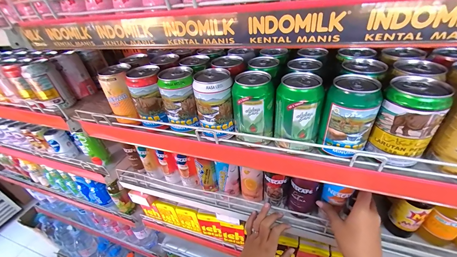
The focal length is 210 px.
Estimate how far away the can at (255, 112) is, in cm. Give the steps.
Edge pixels: (253, 70), (253, 143)
Real size ≈ 11.6 cm
Size in the image = 143 − 70 = 73 px
Depth = focal length × real size ÷ size in the image = 210 × 11.6 ÷ 73 = 33.4 cm
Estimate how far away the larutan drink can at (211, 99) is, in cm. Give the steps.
Edge pixels: (212, 68), (214, 129)
Real size ≈ 10.5 cm
Size in the image = √((214 − 212)² + (129 − 68)²) = 61 px
Depth = focal length × real size ÷ size in the image = 210 × 10.5 ÷ 61 = 36.1 cm
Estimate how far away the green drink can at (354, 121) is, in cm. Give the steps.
Edge pixels: (360, 75), (342, 157)
Real size ≈ 11.6 cm
Size in the image = √((360 − 342)² + (157 − 75)²) = 84 px
Depth = focal length × real size ÷ size in the image = 210 × 11.6 ÷ 84 = 29.0 cm
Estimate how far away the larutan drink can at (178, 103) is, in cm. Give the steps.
Edge pixels: (174, 66), (182, 132)
Real size ≈ 11.9 cm
Size in the image = √((182 − 174)² + (132 − 66)²) = 66 px
Depth = focal length × real size ÷ size in the image = 210 × 11.9 ÷ 66 = 37.9 cm
